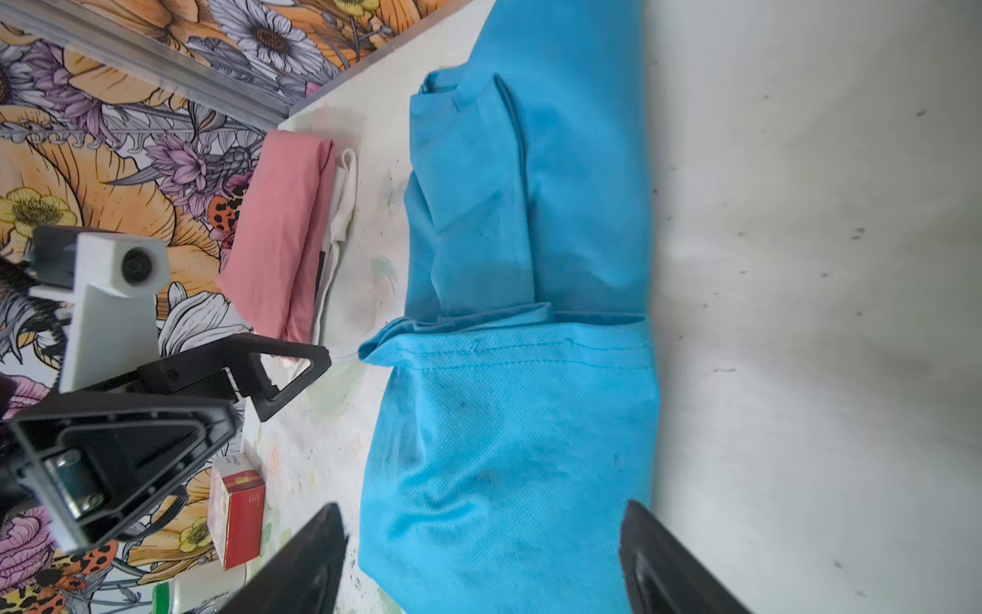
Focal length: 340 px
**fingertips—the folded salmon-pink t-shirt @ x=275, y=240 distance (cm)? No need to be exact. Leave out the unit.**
40

